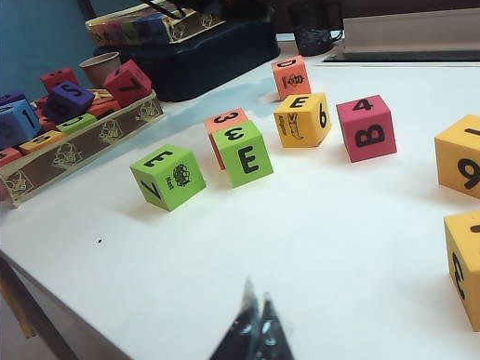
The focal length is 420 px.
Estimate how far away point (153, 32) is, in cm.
81.6
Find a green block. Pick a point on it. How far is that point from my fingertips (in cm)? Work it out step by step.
Where the fingertips would meet: at (258, 307), depth ≈ 9.6 cm
Green block: at (167, 176), depth ≈ 44.8 cm
Forward = object depth - fingertip depth = 44.8 - 9.6 = 35.2 cm
Right of the fingertips ≈ -12.9 cm
Down from the fingertips ≈ -0.2 cm
Distance = sqrt(forward^2 + right^2 + down^2) = sqrt(35.2^2 + (-12.9)^2 + (-0.2)^2) = 37.5 cm
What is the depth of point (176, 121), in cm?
70.3
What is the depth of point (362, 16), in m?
0.839
